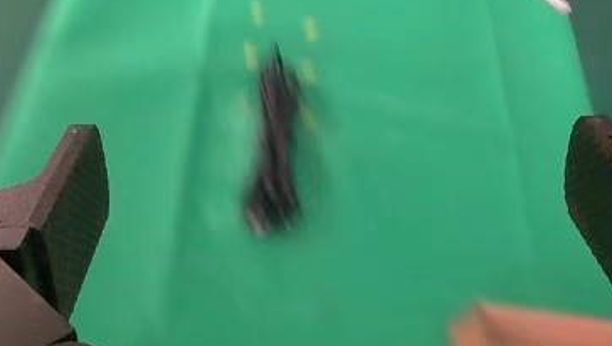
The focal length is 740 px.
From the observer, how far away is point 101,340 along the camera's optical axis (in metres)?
0.49

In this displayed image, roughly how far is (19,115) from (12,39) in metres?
0.07

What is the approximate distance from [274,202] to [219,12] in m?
0.19

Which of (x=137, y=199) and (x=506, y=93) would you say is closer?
(x=137, y=199)

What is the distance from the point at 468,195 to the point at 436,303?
0.378 feet

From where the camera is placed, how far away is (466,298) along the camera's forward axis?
62.0cm

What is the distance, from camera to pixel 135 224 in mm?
532

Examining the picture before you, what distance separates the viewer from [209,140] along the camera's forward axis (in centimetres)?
58.8

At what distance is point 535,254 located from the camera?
0.67 meters

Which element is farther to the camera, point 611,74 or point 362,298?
point 611,74

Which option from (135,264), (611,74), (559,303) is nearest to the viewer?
(135,264)

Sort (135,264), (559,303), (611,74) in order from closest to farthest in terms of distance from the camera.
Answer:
(135,264) → (559,303) → (611,74)

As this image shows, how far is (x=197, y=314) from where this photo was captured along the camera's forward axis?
0.52 meters

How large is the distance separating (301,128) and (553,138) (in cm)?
28.5

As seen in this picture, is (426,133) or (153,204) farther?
(426,133)

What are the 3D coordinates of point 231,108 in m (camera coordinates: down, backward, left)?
(-0.055, -0.612, 0.063)

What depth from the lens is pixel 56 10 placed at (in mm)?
584

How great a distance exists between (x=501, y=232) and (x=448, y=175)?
69 mm

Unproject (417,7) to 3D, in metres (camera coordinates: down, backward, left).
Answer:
(-0.176, -0.768, -0.118)

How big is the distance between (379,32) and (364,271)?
10.10 inches

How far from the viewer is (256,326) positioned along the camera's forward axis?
1.757ft

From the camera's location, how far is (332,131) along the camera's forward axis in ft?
2.12

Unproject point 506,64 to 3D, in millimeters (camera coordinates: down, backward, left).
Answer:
(-117, -784, -215)
